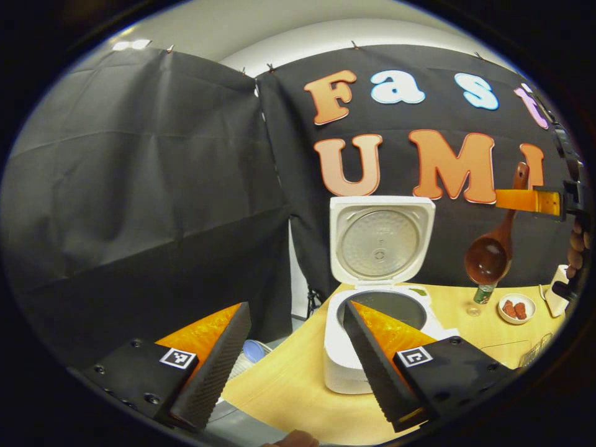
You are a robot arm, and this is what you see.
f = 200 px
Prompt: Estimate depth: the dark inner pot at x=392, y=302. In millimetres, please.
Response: 445 mm

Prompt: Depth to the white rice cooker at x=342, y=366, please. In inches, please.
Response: 8.4 in

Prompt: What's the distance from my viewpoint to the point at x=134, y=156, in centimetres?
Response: 42.3 cm

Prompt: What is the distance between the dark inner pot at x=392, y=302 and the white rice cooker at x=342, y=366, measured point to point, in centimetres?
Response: 29.7 cm

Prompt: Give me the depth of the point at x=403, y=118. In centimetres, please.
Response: 61.8 cm

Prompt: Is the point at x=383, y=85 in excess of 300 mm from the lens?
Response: yep

